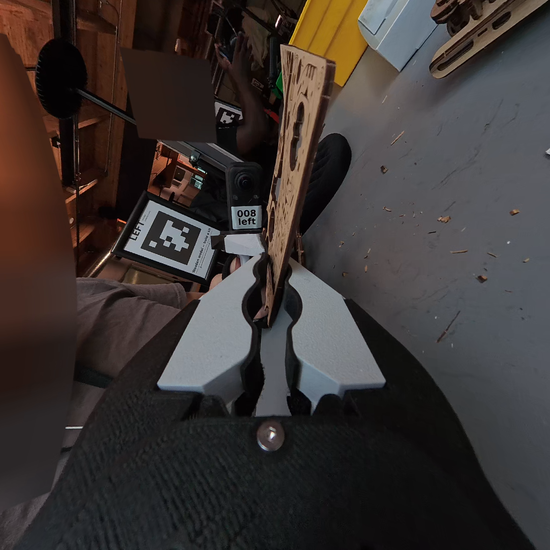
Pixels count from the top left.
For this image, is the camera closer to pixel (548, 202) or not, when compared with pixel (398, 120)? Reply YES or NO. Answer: YES.
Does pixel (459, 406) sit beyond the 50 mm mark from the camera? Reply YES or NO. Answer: YES.
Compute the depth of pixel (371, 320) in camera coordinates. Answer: Approx. 85 mm.
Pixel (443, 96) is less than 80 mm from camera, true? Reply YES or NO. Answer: NO.
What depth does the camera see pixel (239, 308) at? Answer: Approx. 91 mm.
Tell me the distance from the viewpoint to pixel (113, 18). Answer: Approx. 3499 mm.
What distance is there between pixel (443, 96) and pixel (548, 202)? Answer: Approx. 123 mm.
